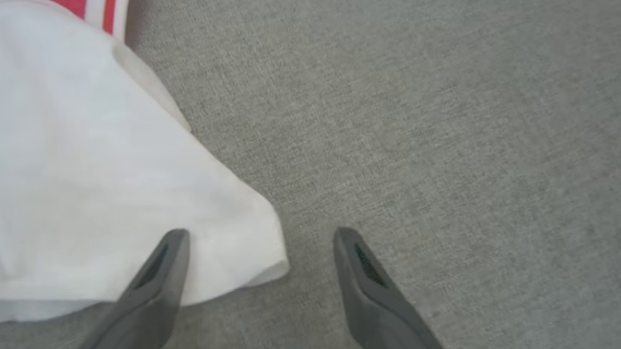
How far is it from pixel (270, 125) over to the white sleeve at (43, 179)?
1: 39 millimeters
2: 14 millimeters
3: 23 millimeters
4: 67 millimeters

4

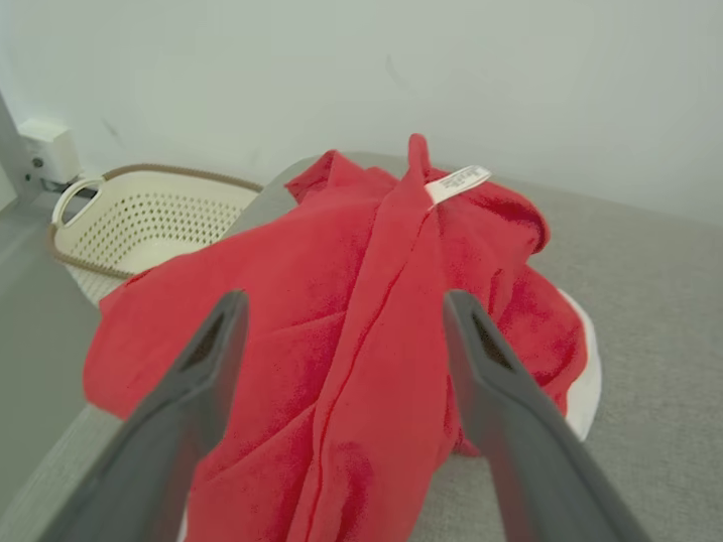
How far is it from pixel (535, 219) over to pixel (263, 110)?
1: 265 millimeters
2: 464 millimeters
3: 87 millimeters
4: 152 millimeters

2

